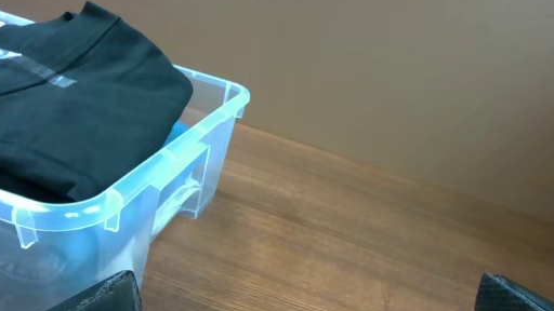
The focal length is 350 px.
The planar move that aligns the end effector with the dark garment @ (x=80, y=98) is 0.191 metres left and 0.001 metres up.
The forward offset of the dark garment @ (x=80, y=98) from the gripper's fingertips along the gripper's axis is 0.202 metres.
